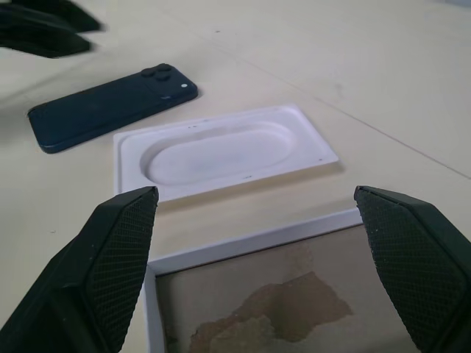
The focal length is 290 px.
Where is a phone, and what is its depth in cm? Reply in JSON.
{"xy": [66, 121], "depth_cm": 26.1}
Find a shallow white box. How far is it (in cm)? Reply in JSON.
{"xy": [187, 158], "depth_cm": 23.6}
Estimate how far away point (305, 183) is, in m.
0.21
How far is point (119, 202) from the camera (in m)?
0.08
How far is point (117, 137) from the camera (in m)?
0.24
